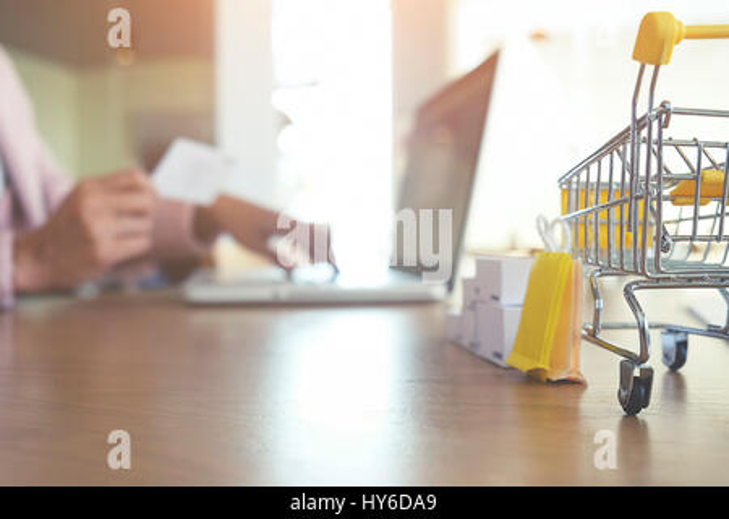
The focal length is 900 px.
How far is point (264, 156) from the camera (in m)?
0.986
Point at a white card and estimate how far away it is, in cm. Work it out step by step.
Position in the image: (191, 172)
Opposite edges: (153, 175), (234, 167)
Apparent size = sqrt((234 - 153)**2 + (175 - 167)**2) = 81 px
True size ~ 6.8 cm
Depth = focal length * true size / apparent size = 900 * 6.8 / 81 = 75.6 cm
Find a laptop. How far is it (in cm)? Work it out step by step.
Position in the image: (420, 193)
Opposite edges: (196, 304), (498, 57)
Apparent size = sqrt((498 - 196)**2 + (304 - 57)**2) = 390 px
True size ~ 29.7 cm
Depth = focal length * true size / apparent size = 900 * 29.7 / 390 = 68.5 cm
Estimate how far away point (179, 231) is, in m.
0.811
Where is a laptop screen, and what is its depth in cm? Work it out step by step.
Position in the image: (446, 162)
Opposite edges: (417, 273), (493, 54)
Apparent size = sqrt((493 - 417)**2 + (273 - 54)**2) = 232 px
True size ~ 16.5 cm
Depth = focal length * true size / apparent size = 900 * 16.5 / 232 = 64.0 cm
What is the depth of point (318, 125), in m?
0.743
